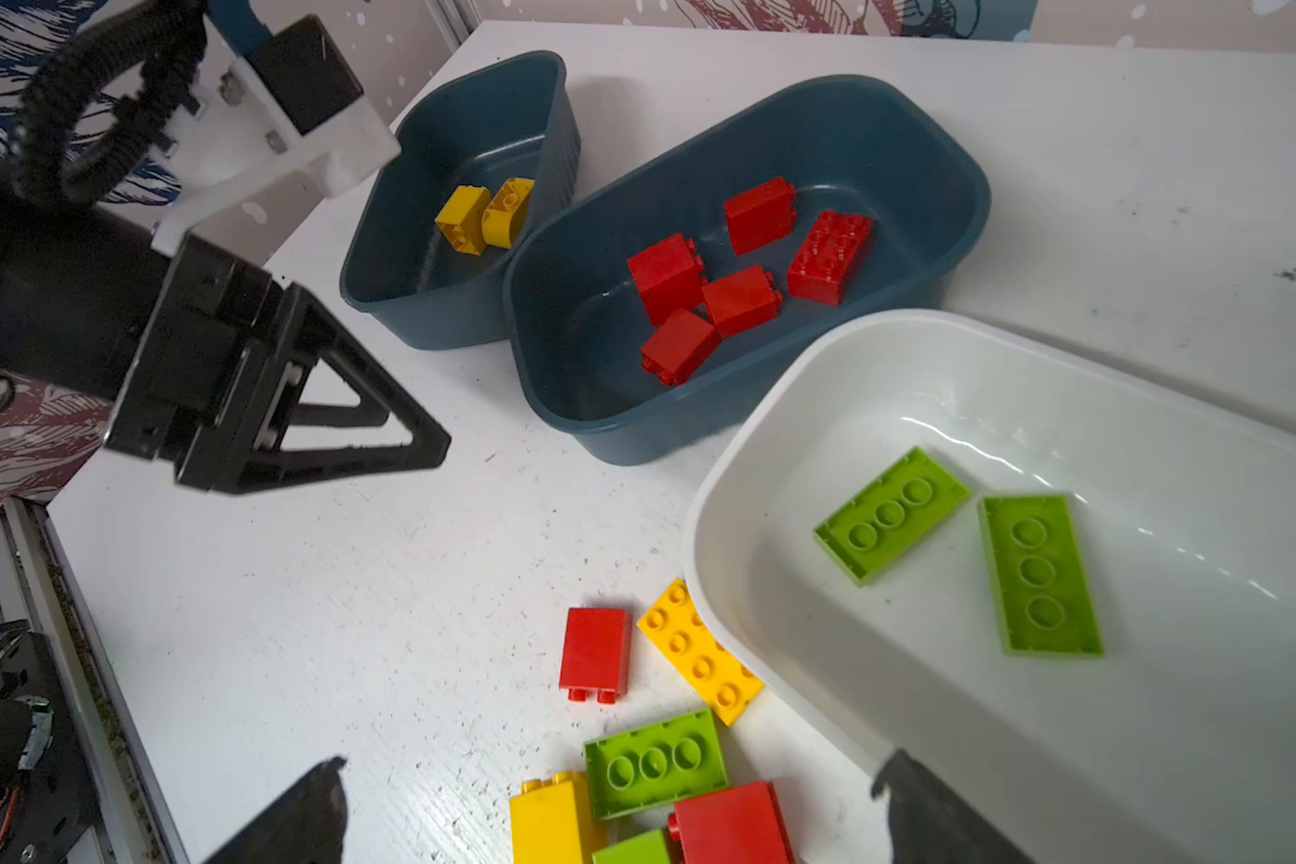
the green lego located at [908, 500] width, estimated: 3.2 centimeters.
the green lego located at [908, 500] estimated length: 6.4 centimeters.
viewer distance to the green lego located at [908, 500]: 25.3 centimeters.
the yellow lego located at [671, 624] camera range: 27.3 centimeters.
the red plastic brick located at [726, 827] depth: 21.2 centimeters.
